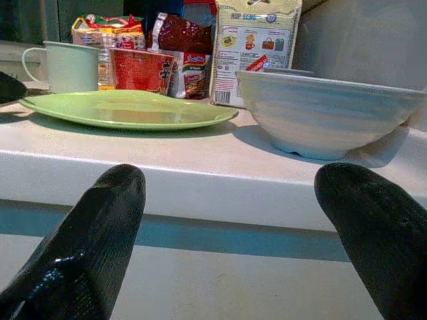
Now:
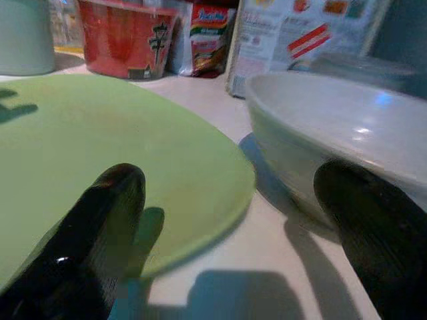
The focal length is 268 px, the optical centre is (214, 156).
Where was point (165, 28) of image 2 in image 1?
[168, 65]
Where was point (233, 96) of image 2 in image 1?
[215, 104]
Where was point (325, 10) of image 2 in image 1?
[263, 47]
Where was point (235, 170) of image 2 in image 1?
[225, 111]
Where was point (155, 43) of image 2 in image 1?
[163, 75]
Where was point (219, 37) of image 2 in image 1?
[201, 71]
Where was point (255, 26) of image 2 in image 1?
[225, 59]
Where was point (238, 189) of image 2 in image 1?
[228, 113]
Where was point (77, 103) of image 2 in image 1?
[128, 100]
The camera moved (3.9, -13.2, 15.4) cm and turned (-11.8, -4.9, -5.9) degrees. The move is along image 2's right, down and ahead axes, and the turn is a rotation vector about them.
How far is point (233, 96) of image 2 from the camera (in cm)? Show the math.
Same point in image 1: (215, 104)
Lens distortion: small
Without the rotation = (215, 104) rotated by (11.8, 4.9, 5.9) degrees = (248, 45)
Shift in y = 45 - 96 = -51 px
Pixels from centre = 45 - 156 = -111 px
Depth = (focal length * move down - pixels from centre * move ahead) / shift = (268 * (-13.2) - (-111) * 15.4) / (-51) = (-3537.6 - (-1709.4)) / (-51) = -1828.2 / (-51) = 35.8 cm
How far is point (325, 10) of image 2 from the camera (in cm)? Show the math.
Same point in image 1: (263, 47)
Lens distortion: small
Without the rotation = (263, 47) rotated by (11.8, 4.9, 5.9) degrees = (310, -20)
Shift in y = -20 - 10 = -30 px
Pixels from centre = -20 - 156 = -176 px
Depth = (focal length * move down - pixels from centre * move ahead) / shift = (268 * (-13.2) - (-176) * 15.4) / (-30) = (-3537.6 - (-2710.4)) / (-30) = -827.2 / (-30) = 27.6 cm
